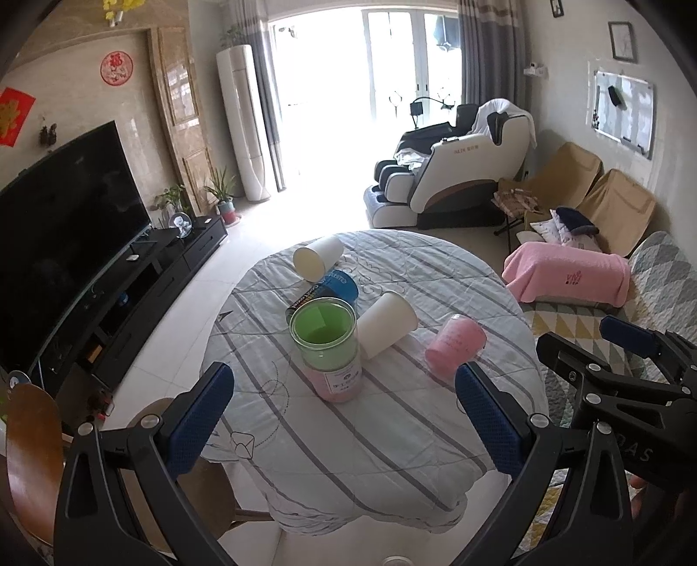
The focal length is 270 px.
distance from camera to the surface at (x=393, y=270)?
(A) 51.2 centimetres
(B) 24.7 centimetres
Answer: A
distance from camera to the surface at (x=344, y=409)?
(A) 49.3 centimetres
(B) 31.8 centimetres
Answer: B
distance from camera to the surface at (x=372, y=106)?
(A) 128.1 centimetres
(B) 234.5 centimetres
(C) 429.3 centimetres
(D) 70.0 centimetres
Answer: B
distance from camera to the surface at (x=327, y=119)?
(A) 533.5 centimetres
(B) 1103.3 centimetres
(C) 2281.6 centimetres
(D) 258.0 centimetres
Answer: D
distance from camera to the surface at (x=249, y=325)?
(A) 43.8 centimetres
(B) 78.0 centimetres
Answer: A
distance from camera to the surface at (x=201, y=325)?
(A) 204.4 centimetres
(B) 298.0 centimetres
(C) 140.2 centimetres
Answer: C
